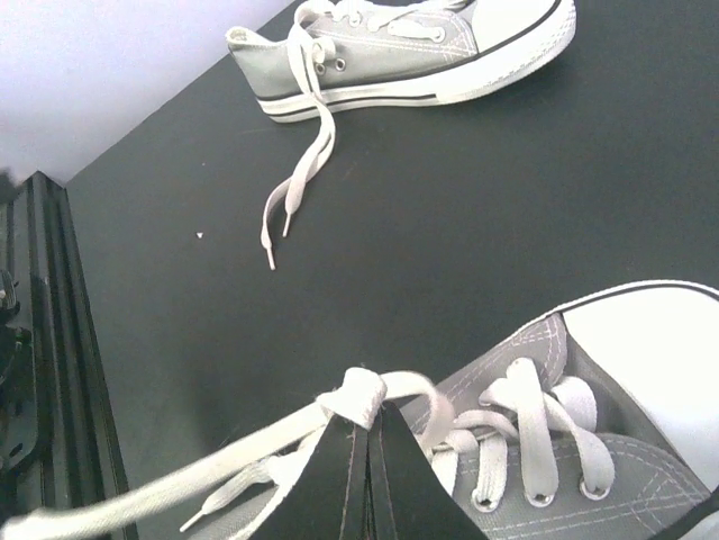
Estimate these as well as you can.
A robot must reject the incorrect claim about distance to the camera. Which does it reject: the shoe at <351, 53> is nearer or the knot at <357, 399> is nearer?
the shoe is nearer

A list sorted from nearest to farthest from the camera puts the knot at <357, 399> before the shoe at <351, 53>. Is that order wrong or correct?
correct

